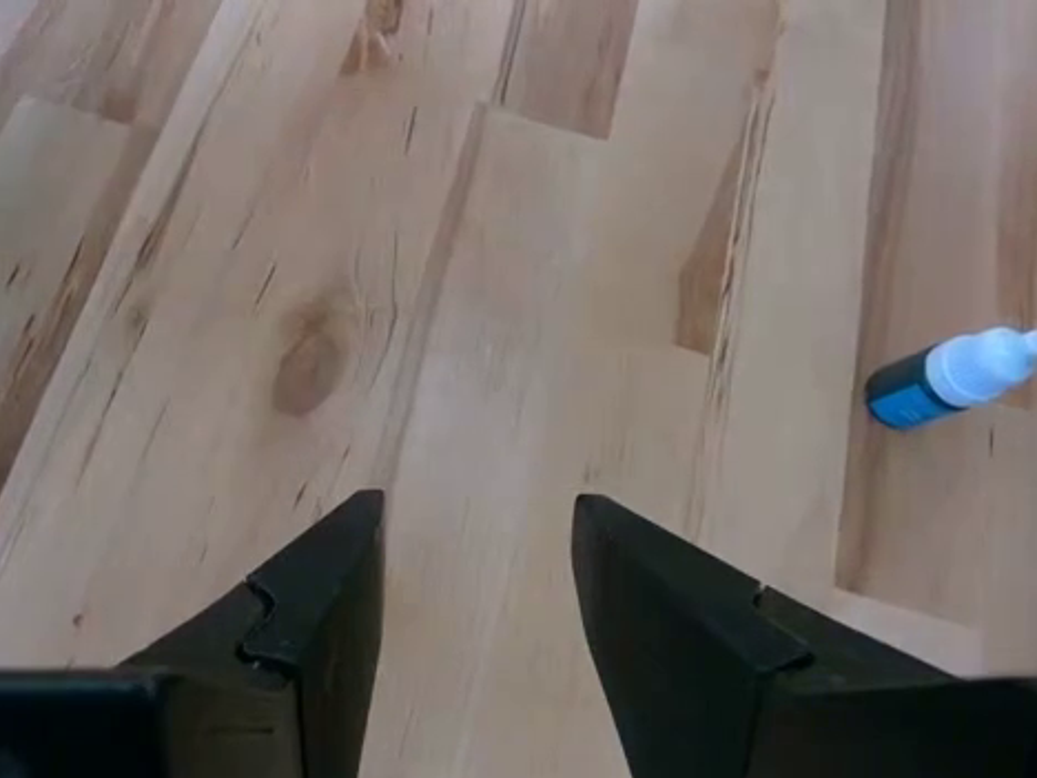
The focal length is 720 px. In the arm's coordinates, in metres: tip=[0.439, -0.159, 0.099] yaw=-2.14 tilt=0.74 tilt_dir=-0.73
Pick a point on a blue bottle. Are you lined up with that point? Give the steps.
Blue bottle: at (949, 377)
Spot straight below the gripper: (423, 596)
Error right in the image ≈ 0.133 m
Error up in the image ≈ 0.052 m
Image right, in the arm's axes = (cos(yaw), sin(yaw)) = (cos(-2.14), sin(-2.14)) = (-0.539, -0.842)
Image up, in the arm's axes = (-sin(yaw), cos(yaw)) = (0.842, -0.539)
Move = error right × image right + error up × image up = 0.133 × (-0.539, -0.842) + 0.052 × (0.842, -0.539) = (-0.028, -0.140) m
Goal = tip + move = (0.439, -0.159) + (-0.028, -0.140) = (0.411, -0.299) m
Distance to move = √((-0.028)² + (-0.140)²) = 0.143 m
Lined up (within 0.02 m)? 0.143 ≥ 0.02, so no
